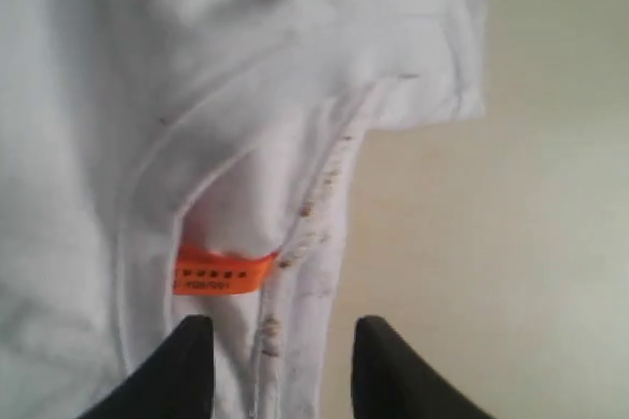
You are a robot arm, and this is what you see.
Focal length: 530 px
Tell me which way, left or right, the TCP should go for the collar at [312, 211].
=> right
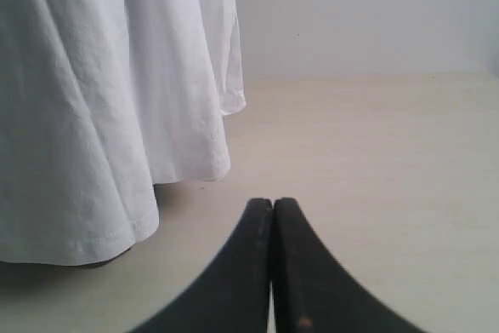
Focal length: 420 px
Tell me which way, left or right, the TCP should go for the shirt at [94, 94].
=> left
